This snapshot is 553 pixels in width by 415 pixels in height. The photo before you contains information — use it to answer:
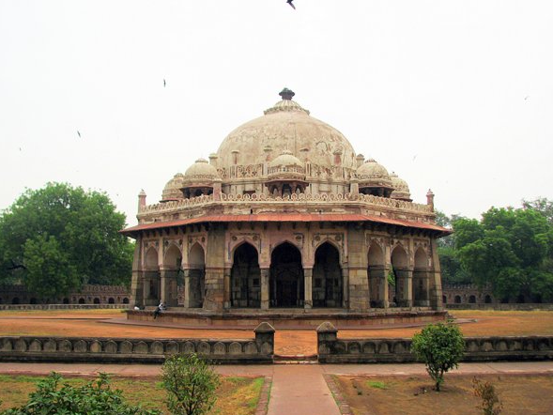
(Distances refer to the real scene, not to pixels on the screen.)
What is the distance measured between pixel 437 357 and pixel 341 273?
727 inches

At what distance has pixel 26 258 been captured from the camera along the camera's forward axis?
46.3 metres

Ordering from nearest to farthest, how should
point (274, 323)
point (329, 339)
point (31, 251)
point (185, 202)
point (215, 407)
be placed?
point (215, 407), point (329, 339), point (274, 323), point (185, 202), point (31, 251)

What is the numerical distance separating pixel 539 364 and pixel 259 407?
8139 mm

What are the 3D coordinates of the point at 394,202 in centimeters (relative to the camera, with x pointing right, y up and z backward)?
(597, 26, -3046)

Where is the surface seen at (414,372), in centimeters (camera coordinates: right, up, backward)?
(313, -374, -1371)

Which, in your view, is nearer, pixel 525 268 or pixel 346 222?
pixel 346 222

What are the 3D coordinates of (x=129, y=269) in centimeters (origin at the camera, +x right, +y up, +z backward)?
(-1247, -528, -5134)

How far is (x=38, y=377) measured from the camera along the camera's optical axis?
12.7m

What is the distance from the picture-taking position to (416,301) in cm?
3251

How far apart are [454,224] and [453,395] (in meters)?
49.0

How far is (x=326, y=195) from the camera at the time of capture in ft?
92.0

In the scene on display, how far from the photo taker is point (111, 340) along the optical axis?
15.0 metres

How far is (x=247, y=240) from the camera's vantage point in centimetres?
2750

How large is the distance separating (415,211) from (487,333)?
35.5 feet

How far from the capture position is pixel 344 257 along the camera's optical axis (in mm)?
27305

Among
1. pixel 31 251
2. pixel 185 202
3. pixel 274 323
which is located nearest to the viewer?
pixel 274 323

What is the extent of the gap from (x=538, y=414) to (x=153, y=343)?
8781mm

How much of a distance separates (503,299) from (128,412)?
52783 mm

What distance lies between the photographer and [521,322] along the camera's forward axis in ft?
93.5

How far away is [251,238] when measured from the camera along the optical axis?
27527 millimetres

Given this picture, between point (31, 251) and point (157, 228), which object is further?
point (31, 251)

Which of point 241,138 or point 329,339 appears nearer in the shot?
point 329,339
